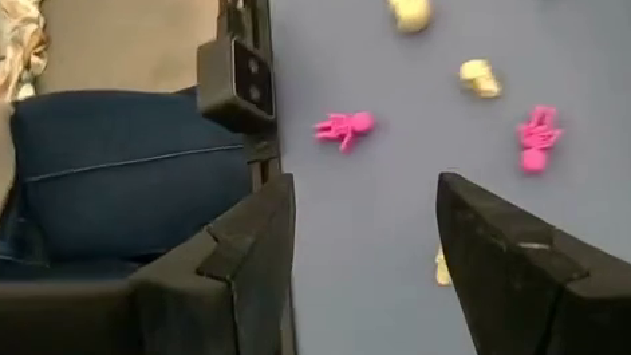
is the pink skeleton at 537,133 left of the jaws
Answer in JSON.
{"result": false}
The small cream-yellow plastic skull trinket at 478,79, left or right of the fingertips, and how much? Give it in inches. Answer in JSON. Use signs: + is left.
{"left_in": -2.9}
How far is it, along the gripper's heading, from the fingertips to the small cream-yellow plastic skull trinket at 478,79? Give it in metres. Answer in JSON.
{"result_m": 0.137}
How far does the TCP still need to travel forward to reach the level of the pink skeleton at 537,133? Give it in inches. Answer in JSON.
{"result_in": 4.4}
